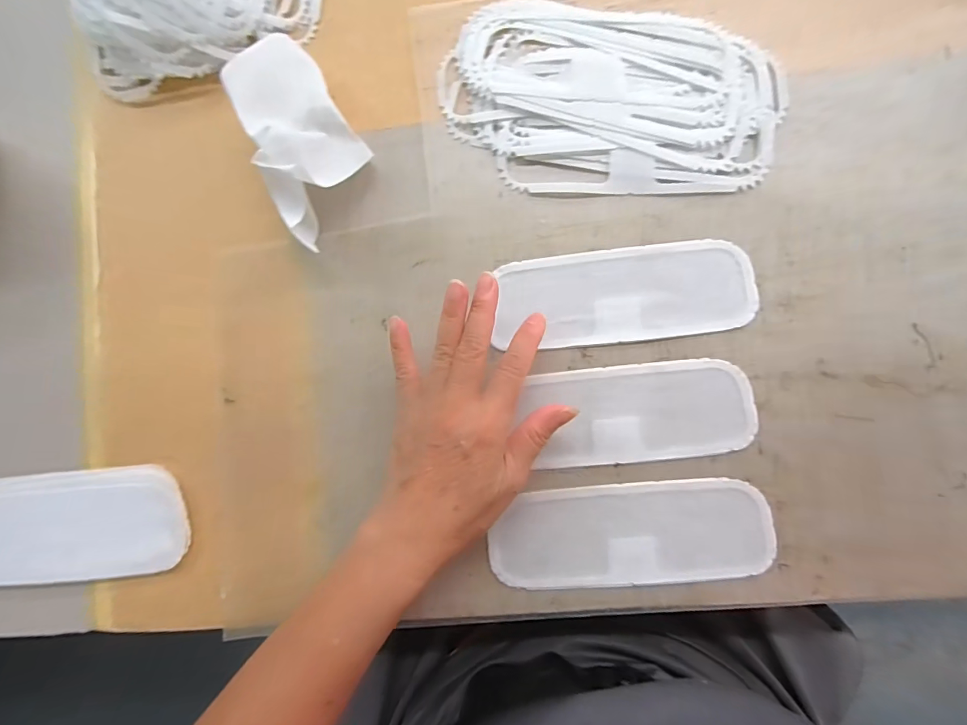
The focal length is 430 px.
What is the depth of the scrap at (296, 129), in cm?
30.9
